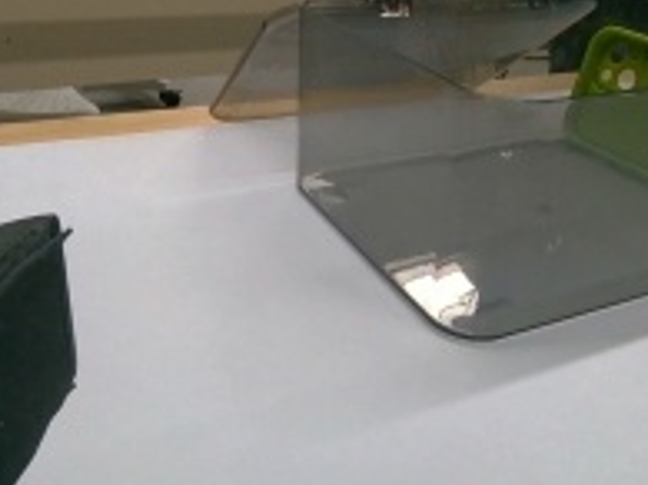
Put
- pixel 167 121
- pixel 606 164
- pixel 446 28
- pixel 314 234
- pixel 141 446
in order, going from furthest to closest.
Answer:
1. pixel 167 121
2. pixel 446 28
3. pixel 314 234
4. pixel 606 164
5. pixel 141 446

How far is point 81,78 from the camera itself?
1.43m

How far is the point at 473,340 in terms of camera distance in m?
0.28

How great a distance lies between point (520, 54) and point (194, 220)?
0.23 metres

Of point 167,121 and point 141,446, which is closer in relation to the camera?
point 141,446

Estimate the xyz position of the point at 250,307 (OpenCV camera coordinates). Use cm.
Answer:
(-2.9, 2.6, 29.3)

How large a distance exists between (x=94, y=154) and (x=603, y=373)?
29.5 cm

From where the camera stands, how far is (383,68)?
0.917 feet

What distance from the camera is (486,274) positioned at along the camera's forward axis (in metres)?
0.27

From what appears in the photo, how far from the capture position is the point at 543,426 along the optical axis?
24.1 cm

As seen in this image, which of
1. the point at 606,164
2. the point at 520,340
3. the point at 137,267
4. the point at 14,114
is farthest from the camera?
the point at 14,114

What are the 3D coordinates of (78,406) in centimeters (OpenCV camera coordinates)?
(-8.0, 5.3, 23.9)

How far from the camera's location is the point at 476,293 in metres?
0.27

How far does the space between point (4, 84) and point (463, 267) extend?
4.357 feet

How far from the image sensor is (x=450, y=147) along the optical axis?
250 millimetres

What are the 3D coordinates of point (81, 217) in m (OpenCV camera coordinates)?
(-0.117, -0.012, 0.350)

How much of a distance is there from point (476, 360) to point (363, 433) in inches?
2.32

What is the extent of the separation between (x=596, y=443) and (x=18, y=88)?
4.543ft

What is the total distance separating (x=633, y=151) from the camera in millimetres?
262

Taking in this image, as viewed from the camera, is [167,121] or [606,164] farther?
[167,121]

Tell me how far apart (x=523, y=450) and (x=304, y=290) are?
0.11 m

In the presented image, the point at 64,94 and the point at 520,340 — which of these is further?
the point at 64,94

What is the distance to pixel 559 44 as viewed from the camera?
0.45 m
